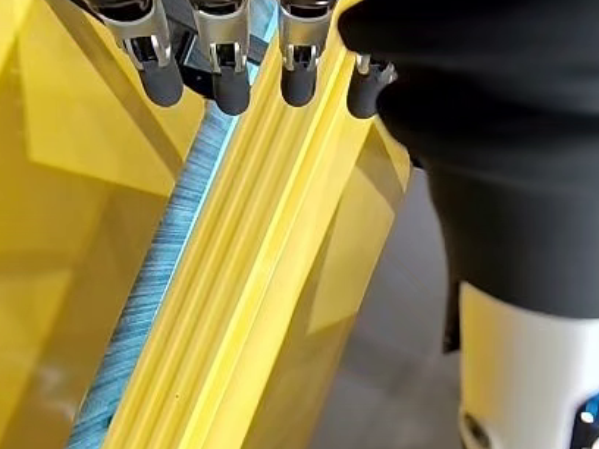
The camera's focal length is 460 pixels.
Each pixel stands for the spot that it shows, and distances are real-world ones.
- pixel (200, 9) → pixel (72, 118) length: 0.35 m.
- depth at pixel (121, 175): 0.52 m.
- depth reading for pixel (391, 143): 0.38 m.
